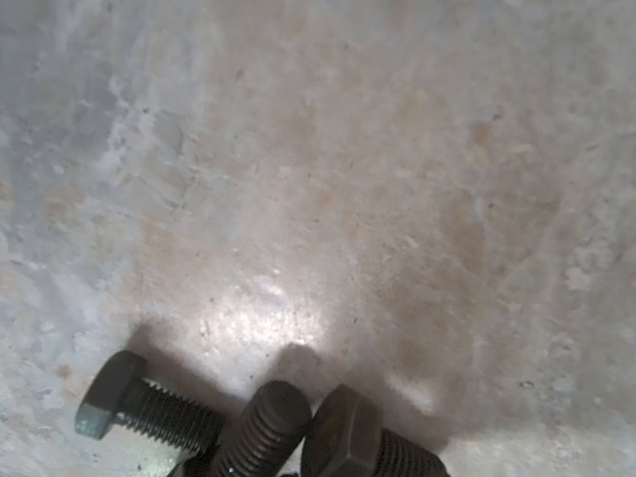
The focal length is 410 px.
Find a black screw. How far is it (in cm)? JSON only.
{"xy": [254, 449], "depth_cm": 9.7}
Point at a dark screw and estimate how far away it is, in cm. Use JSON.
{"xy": [124, 401], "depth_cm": 10.0}
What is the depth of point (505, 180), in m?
0.080
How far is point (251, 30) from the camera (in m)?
0.076
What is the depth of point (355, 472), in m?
0.094
